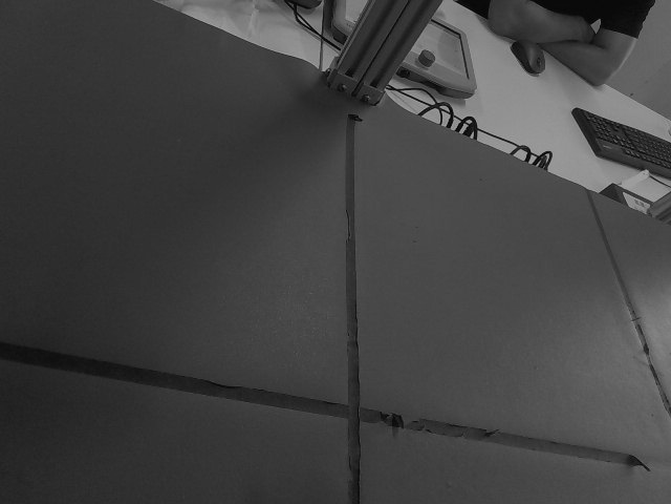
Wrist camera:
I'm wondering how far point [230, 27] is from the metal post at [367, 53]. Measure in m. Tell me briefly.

~0.278 m

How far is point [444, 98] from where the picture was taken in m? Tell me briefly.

It's 0.891 m away.

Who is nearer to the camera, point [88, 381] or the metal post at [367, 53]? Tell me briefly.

Point [88, 381] is the nearer one.

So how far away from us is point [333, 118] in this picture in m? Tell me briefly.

Roughly 0.543 m from the viewpoint.

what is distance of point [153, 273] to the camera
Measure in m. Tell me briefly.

Around 0.351 m.

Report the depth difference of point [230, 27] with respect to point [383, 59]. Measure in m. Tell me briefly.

Point [230, 27] sits 0.169 m further back.

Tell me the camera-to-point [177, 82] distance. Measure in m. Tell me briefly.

Depth: 0.464 m.

